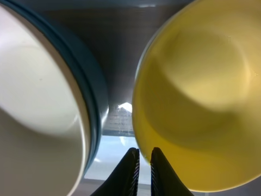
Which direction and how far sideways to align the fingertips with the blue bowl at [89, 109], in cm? 3 centimetres left
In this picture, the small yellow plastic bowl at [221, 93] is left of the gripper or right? Right
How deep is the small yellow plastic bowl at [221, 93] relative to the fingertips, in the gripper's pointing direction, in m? 0.07 metres
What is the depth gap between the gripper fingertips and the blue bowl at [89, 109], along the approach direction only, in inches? 1 inch
